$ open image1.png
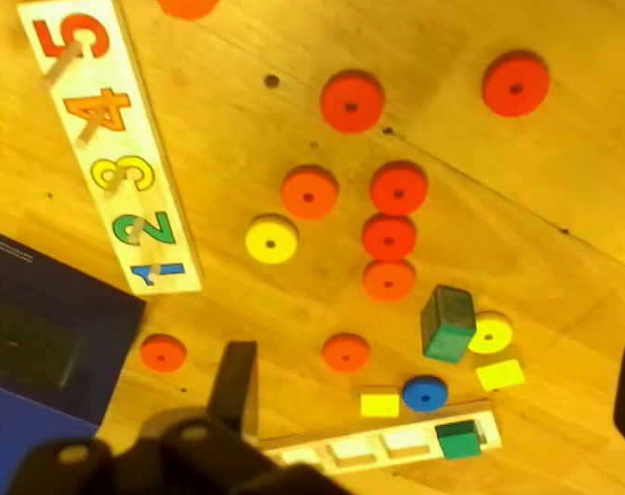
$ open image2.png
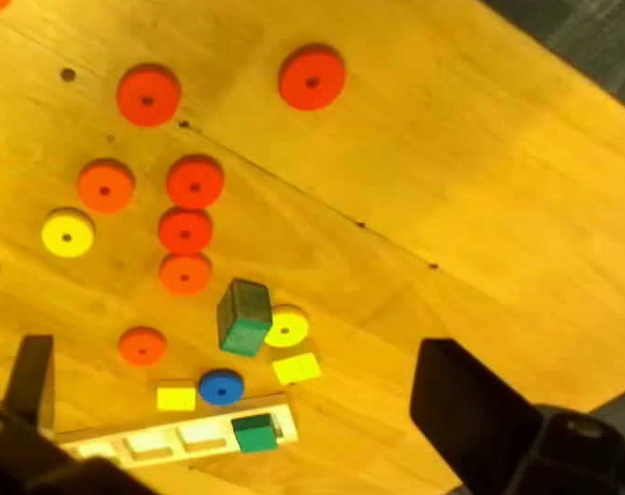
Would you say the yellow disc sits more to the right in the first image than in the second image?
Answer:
Yes.
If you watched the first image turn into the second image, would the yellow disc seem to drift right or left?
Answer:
Left.
